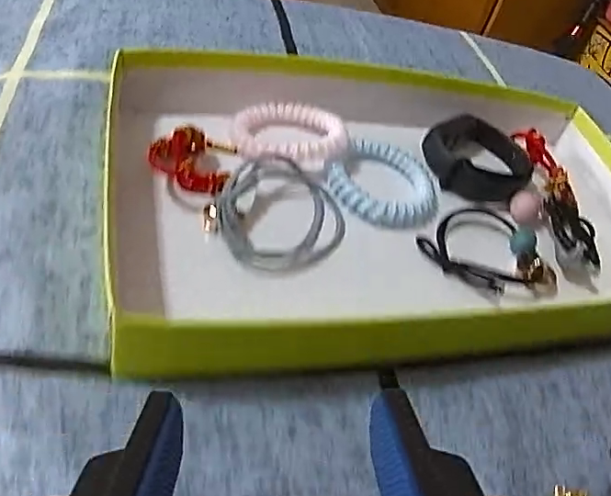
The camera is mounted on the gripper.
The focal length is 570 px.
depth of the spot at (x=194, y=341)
Roughly 15.7 centimetres from the viewpoint.
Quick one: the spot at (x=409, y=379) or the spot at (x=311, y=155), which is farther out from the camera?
The farther one is the spot at (x=311, y=155).
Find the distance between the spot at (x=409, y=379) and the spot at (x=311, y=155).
Roughly 10.6 centimetres in a straight line.
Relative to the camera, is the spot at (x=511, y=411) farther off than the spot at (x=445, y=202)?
no
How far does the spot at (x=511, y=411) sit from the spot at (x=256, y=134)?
Roughly 17.0 centimetres.
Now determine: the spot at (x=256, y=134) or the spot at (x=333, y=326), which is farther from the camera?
The spot at (x=256, y=134) sits farther back.
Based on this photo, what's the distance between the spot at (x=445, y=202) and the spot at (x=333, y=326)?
12.6 centimetres
